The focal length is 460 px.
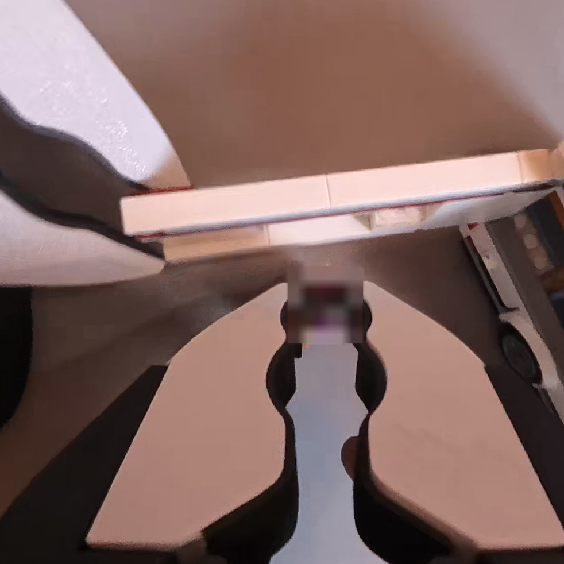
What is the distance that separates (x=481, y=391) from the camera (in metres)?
0.08

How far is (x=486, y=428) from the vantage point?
0.07 metres

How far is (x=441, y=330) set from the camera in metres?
0.10

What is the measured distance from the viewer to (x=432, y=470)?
0.226 feet

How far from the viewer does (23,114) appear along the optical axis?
0.11 metres

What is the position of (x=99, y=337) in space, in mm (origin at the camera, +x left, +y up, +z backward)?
(67, -23, -179)

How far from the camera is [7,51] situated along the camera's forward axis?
0.10 meters

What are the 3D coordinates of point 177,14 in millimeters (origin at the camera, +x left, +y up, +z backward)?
(38, 102, -195)

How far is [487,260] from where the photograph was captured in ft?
0.54

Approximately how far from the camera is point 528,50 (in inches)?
7.48

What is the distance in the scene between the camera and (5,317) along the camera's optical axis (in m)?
0.17

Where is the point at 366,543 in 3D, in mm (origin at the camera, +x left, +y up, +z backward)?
(-14, -44, -73)
